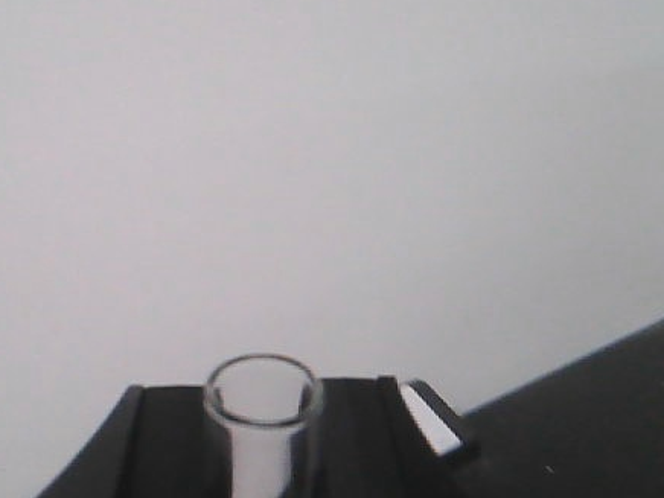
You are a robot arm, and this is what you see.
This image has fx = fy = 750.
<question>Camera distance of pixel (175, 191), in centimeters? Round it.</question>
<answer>70 cm</answer>
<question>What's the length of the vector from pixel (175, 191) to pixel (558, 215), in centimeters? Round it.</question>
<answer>57 cm</answer>
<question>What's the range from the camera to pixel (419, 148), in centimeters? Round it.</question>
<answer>89 cm</answer>
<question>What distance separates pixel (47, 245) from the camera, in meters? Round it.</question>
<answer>0.62 m</answer>
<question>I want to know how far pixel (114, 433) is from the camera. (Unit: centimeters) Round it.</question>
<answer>10 cm</answer>
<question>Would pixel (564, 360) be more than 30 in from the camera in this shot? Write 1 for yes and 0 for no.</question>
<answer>1</answer>
